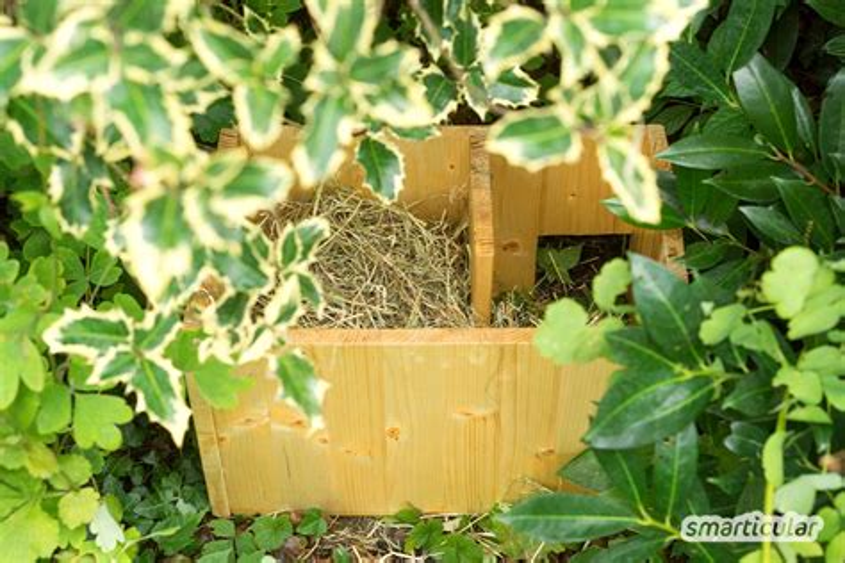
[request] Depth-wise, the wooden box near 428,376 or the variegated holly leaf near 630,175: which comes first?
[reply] The variegated holly leaf
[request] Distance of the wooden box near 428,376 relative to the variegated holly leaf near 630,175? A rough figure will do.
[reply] 0.4 meters
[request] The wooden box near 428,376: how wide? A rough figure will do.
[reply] 0.6 meters
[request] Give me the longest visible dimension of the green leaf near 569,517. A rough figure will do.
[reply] 0.1 meters
